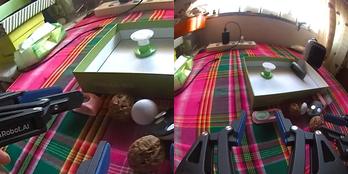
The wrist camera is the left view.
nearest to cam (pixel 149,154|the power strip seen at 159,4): pixel 149,154
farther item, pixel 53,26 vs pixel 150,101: pixel 53,26
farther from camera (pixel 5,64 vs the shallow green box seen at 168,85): pixel 5,64
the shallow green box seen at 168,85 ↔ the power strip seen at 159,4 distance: 33.4 centimetres
